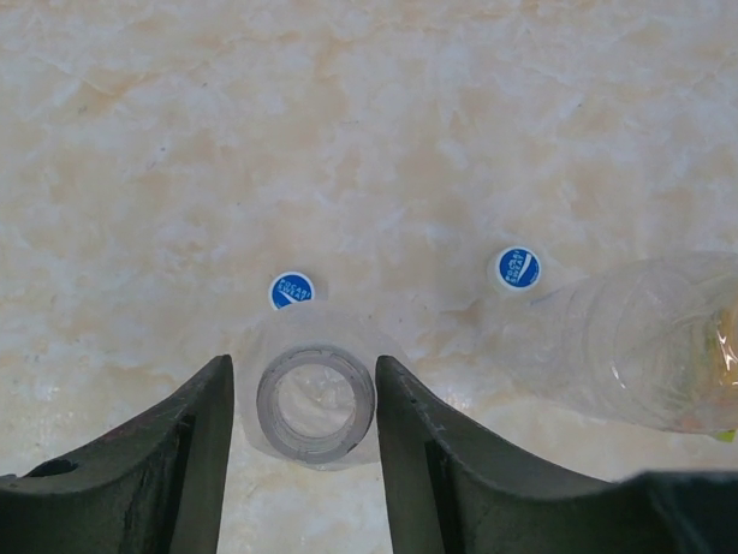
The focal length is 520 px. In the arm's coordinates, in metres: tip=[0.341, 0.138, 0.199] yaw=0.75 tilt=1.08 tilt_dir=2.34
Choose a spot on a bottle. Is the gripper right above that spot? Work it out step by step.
Bottle: pixel (677, 343)
Where the gripper would land: (320, 385)
Error right in the image ≈ 0.118 m
Error up in the image ≈ 0.008 m
Image right, in the arm's axes = (cos(yaw), sin(yaw)) = (cos(0.75), sin(0.75)) = (0.732, 0.682)
Image up, in the arm's axes = (-sin(yaw), cos(yaw)) = (-0.682, 0.732)
Move = error right * image right + error up * image up = 0.118 * (0.732, 0.682) + 0.008 * (-0.682, 0.732) = (0.081, 0.086) m
Goal = tip + move = (0.341, 0.138) + (0.081, 0.086) = (0.422, 0.224) m
Distance to move = sqrt(0.081^2 + 0.086^2) = 0.118 m
Lined up (within 0.02 m)? 0.118 >= 0.02, so no
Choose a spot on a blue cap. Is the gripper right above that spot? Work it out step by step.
Blue cap: pixel (291, 289)
Where the gripper would land: (320, 385)
Error right in the image ≈ -0.018 m
Error up in the image ≈ 0.059 m
Image right, in the arm's axes = (cos(yaw), sin(yaw)) = (cos(0.75), sin(0.75)) = (0.732, 0.682)
Image up, in the arm's axes = (-sin(yaw), cos(yaw)) = (-0.682, 0.732)
Move = error right * image right + error up * image up = -0.018 * (0.732, 0.682) + 0.059 * (-0.682, 0.732) = (-0.053, 0.031) m
Goal = tip + move = (0.341, 0.138) + (-0.053, 0.031) = (0.288, 0.169) m
Distance to move = sqrt((-0.053)^2 + 0.031^2) = 0.061 m
Lined up (within 0.02 m)? 0.061 >= 0.02, so no
